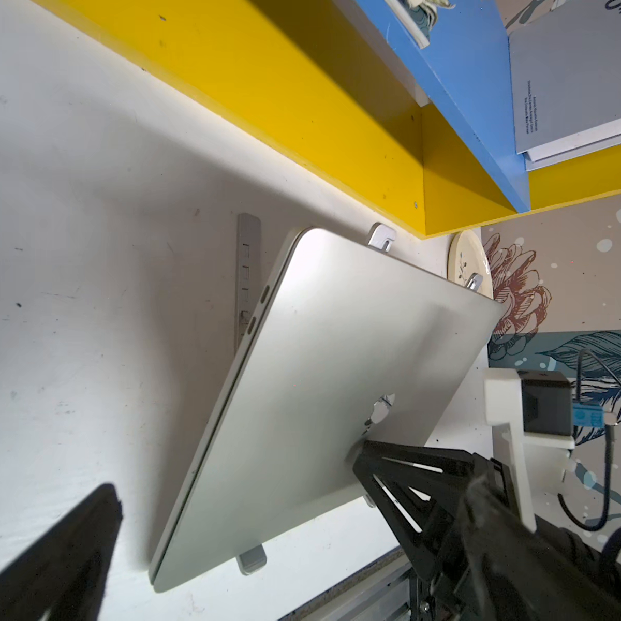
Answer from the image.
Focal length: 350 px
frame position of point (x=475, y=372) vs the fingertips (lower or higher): Higher
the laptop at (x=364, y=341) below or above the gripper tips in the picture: Above
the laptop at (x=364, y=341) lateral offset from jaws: Right 1.7 inches
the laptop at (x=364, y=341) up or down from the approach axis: Down
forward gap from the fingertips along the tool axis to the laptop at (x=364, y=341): 4.5 inches
